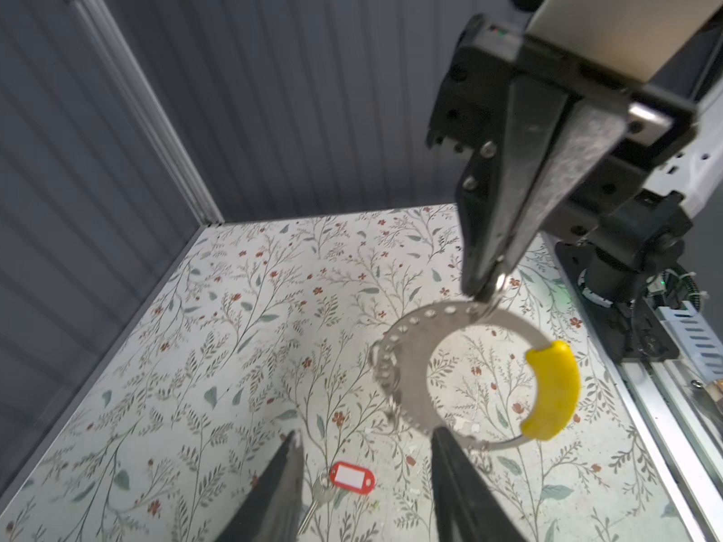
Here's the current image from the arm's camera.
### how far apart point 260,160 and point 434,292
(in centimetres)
About 47.3 cm apart.

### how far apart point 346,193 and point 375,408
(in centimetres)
About 47.4 cm apart.

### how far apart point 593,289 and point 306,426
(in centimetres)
About 40.3 cm apart.

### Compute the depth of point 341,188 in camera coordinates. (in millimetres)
It's 703 mm away.

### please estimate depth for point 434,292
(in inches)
Close to 18.7 in.

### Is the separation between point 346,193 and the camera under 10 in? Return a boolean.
False

